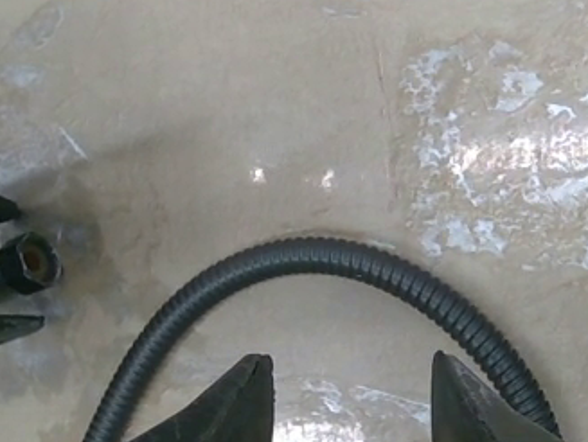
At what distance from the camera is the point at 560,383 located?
233 millimetres

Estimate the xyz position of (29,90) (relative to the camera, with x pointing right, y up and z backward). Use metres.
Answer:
(-0.110, 0.054, -0.313)

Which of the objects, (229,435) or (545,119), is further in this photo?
(545,119)

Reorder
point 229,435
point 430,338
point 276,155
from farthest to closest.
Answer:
point 276,155, point 430,338, point 229,435

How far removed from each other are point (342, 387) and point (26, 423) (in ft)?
0.482

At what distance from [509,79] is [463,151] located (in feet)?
0.094

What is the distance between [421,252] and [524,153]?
4.9 centimetres

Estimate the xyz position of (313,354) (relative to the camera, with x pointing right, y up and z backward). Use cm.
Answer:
(0.8, -5.1, -26.5)

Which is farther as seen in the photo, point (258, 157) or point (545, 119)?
point (258, 157)

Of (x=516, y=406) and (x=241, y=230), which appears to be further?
(x=241, y=230)

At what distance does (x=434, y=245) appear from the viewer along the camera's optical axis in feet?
0.820

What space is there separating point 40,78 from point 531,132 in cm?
20.2

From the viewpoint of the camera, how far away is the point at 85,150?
303 mm

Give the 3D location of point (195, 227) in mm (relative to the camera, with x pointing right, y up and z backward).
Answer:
(-38, -3, -284)

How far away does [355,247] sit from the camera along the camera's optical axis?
25.2 centimetres

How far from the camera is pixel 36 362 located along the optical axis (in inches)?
12.23

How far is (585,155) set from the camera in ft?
0.763

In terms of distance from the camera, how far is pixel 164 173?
11.39 inches

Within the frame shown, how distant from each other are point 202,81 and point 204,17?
0.081 ft

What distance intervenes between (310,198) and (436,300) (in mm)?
63

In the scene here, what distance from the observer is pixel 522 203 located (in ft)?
0.786

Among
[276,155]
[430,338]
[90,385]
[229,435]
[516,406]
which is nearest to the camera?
[229,435]

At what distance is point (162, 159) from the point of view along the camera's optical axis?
0.290 meters
